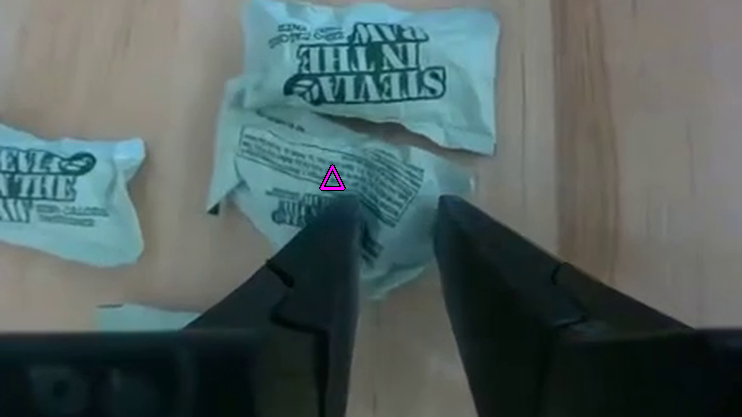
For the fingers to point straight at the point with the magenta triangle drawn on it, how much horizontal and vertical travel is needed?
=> 16 mm left, 11 mm up
